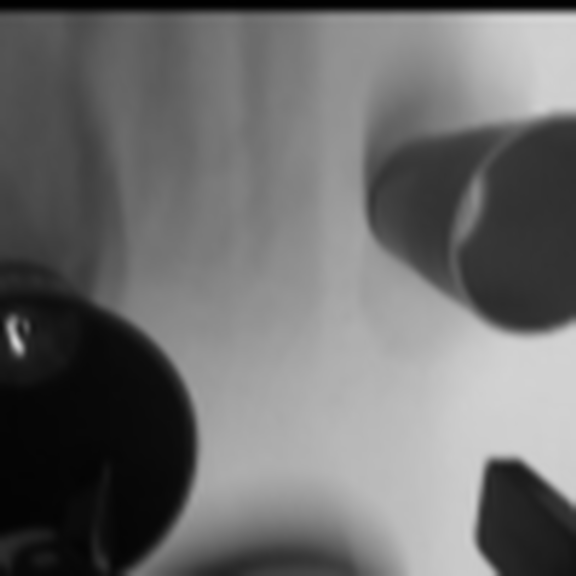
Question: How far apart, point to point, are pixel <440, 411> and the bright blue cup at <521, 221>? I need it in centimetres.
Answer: 10.6 cm.

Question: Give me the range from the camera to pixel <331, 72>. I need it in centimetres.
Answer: 32.1 cm.

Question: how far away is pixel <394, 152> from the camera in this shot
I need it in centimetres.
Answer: 33.7 cm.

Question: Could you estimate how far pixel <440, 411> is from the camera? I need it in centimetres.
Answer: 37.8 cm.

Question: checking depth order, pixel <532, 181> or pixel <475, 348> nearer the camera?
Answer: Pixel <532, 181>.

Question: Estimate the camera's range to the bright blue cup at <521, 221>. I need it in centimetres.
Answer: 33.2 cm.

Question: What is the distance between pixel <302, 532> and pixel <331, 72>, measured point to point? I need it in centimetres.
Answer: 22.7 cm.

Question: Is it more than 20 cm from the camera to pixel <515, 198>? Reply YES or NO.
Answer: YES.

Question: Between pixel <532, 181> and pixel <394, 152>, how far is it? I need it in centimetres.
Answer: 5.9 cm.

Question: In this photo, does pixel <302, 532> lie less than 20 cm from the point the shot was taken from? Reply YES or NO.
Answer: NO.

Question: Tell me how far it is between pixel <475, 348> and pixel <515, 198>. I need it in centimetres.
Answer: 8.1 cm.

